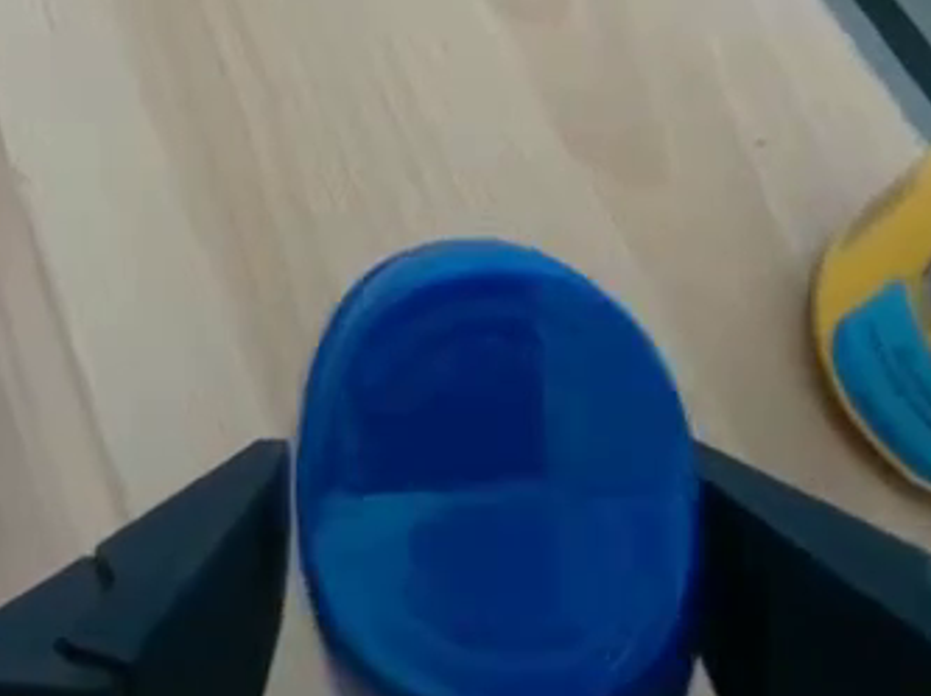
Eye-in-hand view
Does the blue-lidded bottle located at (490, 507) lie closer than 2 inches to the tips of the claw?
Yes
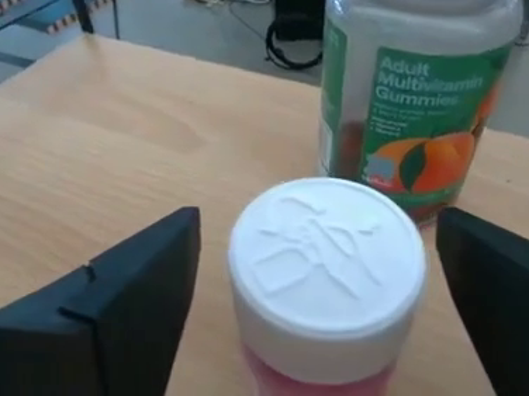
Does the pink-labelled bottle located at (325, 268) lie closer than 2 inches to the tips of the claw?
Yes
